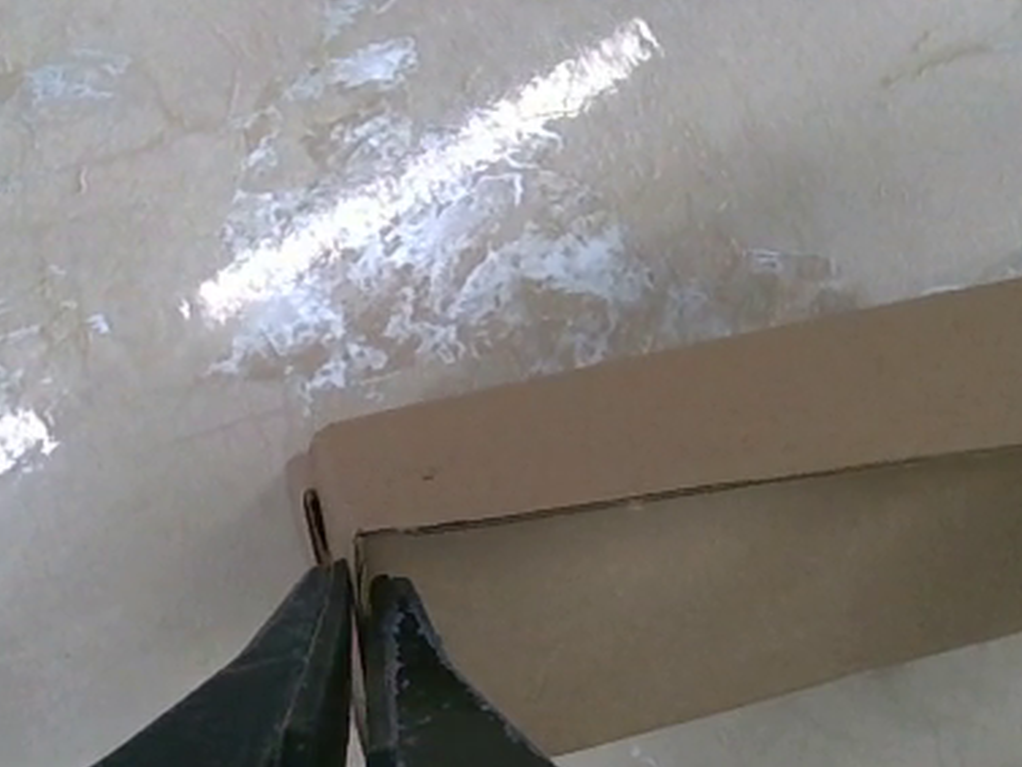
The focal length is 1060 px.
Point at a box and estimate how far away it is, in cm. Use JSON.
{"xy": [651, 543], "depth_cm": 17.6}
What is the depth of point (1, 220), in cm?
24.7
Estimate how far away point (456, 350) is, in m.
0.26
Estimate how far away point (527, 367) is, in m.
0.27
